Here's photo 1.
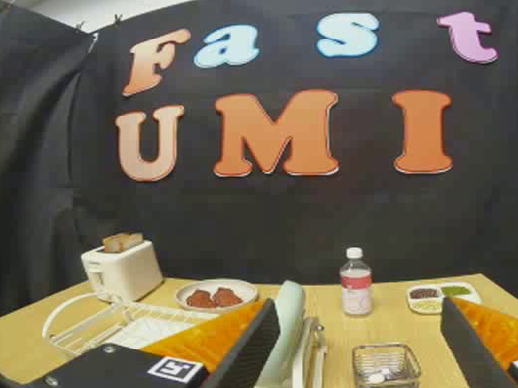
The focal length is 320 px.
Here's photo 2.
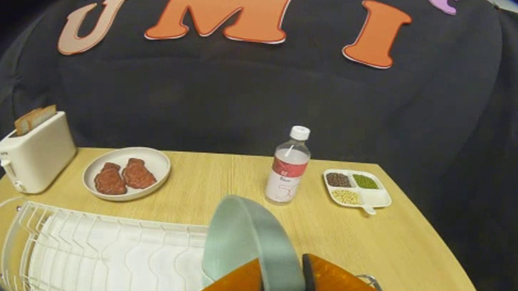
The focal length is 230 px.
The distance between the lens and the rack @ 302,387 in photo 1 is 0.270 metres.
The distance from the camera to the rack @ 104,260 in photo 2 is 0.250 metres.
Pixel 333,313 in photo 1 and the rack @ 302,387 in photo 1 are 0.363 metres apart.
